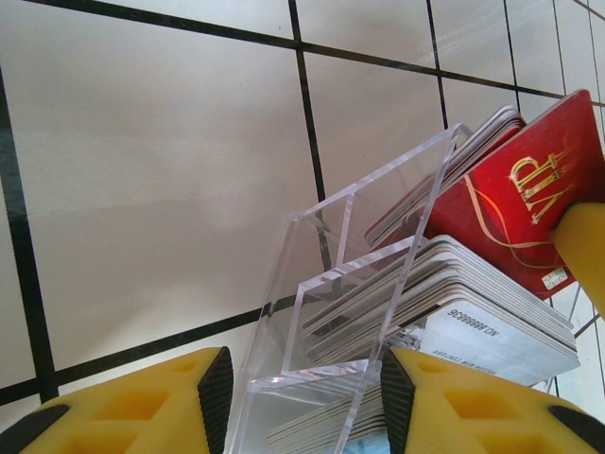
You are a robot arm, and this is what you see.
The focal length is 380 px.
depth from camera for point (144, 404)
Approximately 7.1 cm.
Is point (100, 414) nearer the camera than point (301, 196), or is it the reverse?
Looks like point (100, 414).
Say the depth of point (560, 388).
Somewhere near 28.0 cm.
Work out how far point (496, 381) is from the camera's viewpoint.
Somewhere near 7.1 cm.
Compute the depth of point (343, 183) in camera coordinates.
It's roughly 16.0 cm from the lens.
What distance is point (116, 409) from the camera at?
It's about 6.8 cm away.
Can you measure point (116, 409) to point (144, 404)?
0.5 cm
